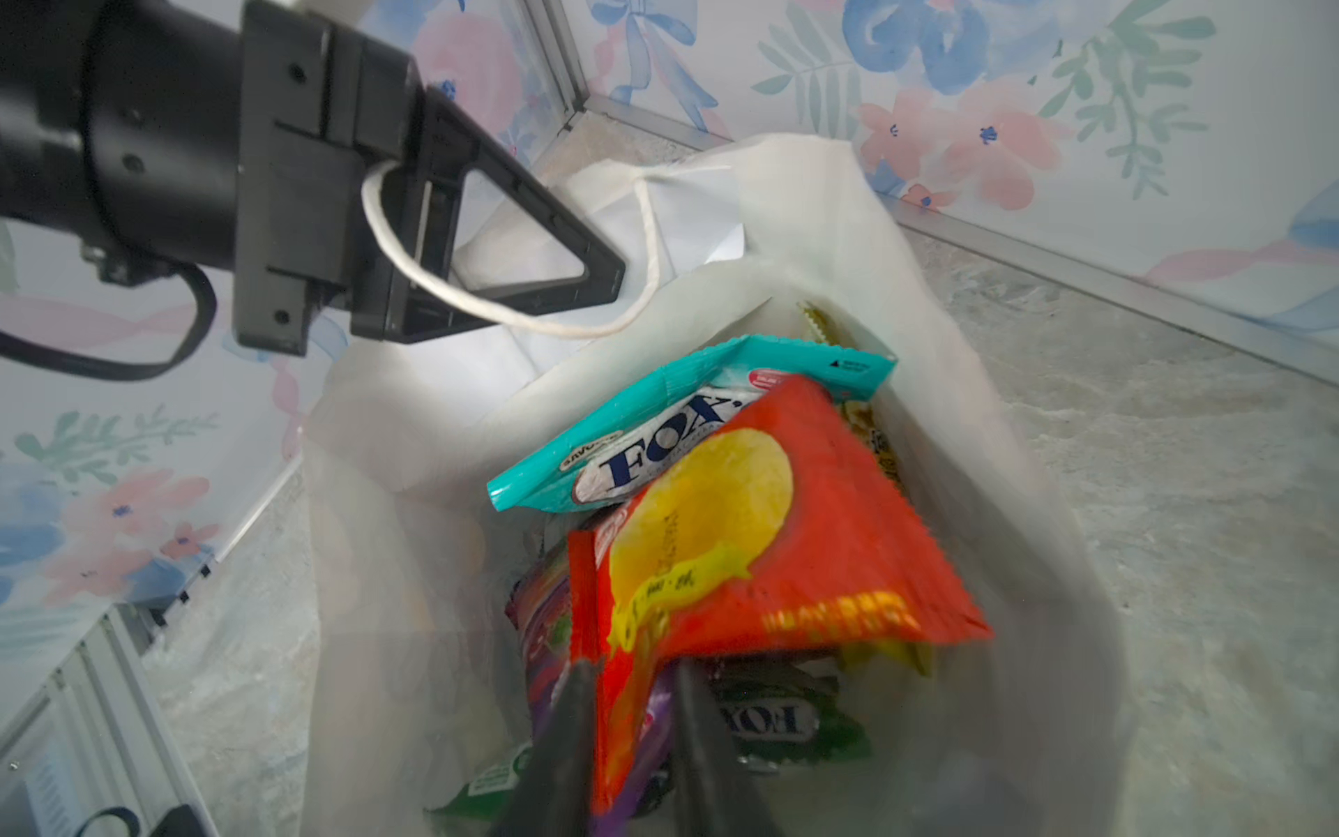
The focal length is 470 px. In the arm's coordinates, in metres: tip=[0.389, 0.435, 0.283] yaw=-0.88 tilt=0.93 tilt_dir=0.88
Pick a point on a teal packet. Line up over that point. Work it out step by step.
Teal packet: pixel (653, 427)
Going straight down, the gripper lands at: (628, 687)
Gap right in the picture ≈ -0.001 m
Gap up in the picture ≈ 0.068 m
Picture right, in the arm's axes = (cos(yaw), sin(yaw)) = (cos(-0.88), sin(-0.88)) = (0.637, -0.771)
Picture up, in the arm's axes = (-sin(yaw), cos(yaw)) = (0.771, 0.637)
Move = gap right · picture right + gap up · picture up = -0.001 · (0.637, -0.771) + 0.068 · (0.771, 0.637) = (0.052, 0.044) m
Goal = tip + move = (0.389, 0.435) + (0.052, 0.044) = (0.441, 0.479) m
Distance to move = √(0.052² + 0.044²) = 0.068 m
Lined up before the move (within 0.02 m)? 0.068 ≥ 0.02, so no
